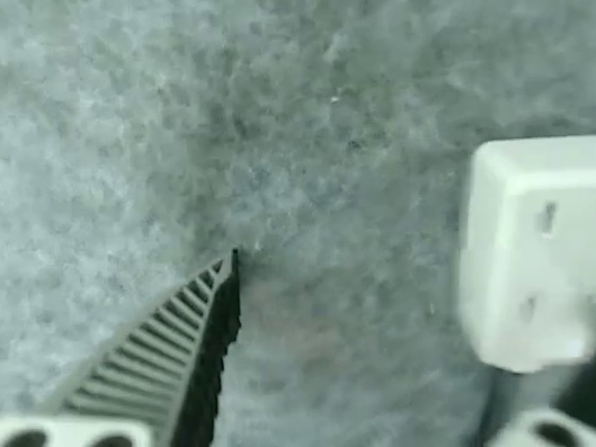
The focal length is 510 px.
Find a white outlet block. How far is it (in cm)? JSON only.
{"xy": [558, 211], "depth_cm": 9.5}
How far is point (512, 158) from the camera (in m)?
0.098
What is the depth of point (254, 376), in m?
0.120
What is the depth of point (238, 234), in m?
0.107
